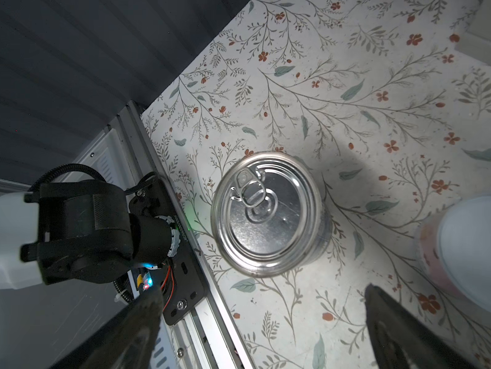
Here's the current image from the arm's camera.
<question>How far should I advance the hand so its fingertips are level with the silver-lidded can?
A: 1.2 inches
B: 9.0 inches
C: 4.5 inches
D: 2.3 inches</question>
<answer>D</answer>
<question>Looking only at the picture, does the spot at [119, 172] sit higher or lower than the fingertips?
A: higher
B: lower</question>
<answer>A</answer>
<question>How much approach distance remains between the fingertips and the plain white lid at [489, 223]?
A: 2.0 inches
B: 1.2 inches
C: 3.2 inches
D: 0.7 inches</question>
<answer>A</answer>
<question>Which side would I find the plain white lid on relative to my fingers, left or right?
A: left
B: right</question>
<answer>B</answer>
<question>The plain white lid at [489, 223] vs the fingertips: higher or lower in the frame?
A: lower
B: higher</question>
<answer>B</answer>
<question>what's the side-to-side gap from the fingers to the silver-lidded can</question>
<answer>right by 0.2 inches</answer>
